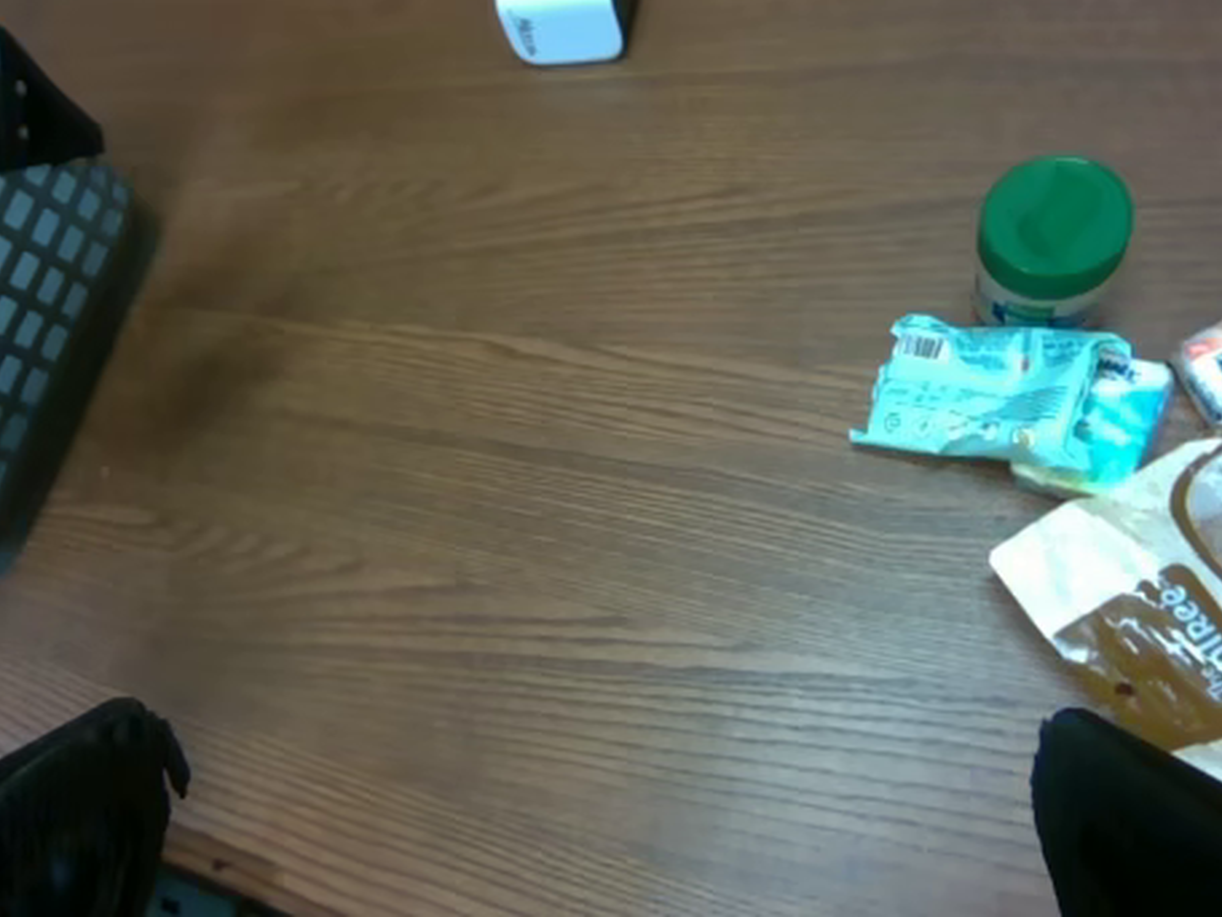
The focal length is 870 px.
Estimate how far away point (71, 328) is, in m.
0.665
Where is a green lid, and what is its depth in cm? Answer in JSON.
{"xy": [1059, 205], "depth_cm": 40.0}
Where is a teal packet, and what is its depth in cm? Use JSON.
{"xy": [1137, 382], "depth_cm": 41.5}
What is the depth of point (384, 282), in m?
0.636
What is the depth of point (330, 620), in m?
0.552
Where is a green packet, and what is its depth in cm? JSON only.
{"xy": [982, 392], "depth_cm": 43.7}
